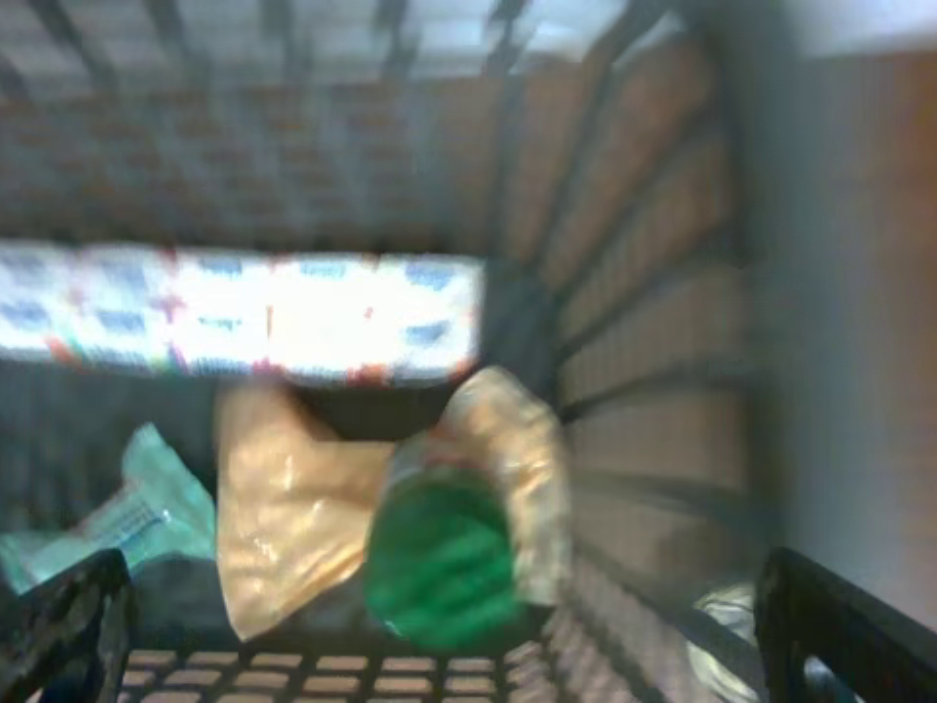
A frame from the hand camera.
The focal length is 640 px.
1. How far do I shift left or right to line up with the container at 492,129 (centimetres)?
Right 1.6 centimetres.
2. I'm the arm. In my wrist camera, how far is the container at 492,129 above or below where I'm pointing (centimetres)?
Up 4.4 centimetres.
3. How far is it, along the gripper's heading, from the fingertips to the container at 492,129 (centimetres)?
21.3 centimetres.
